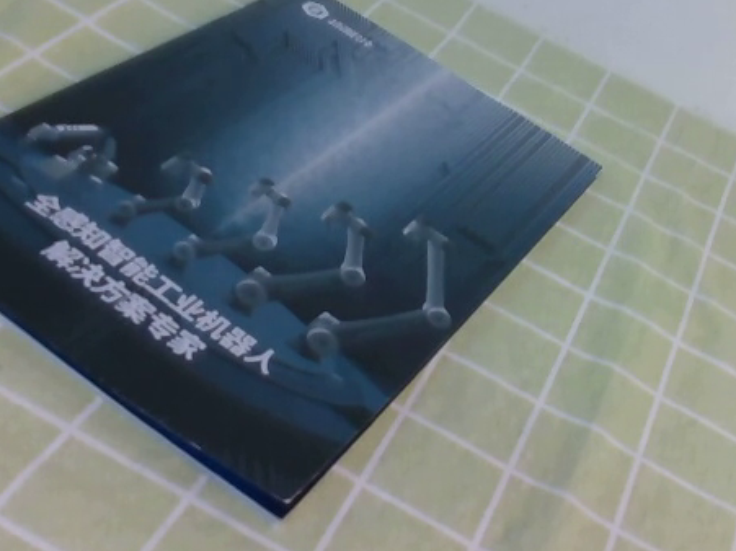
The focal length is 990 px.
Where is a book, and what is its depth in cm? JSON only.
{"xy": [248, 222], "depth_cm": 43.7}
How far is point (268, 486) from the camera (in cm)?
35.1
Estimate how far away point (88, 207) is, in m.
0.41
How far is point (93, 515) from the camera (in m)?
0.33
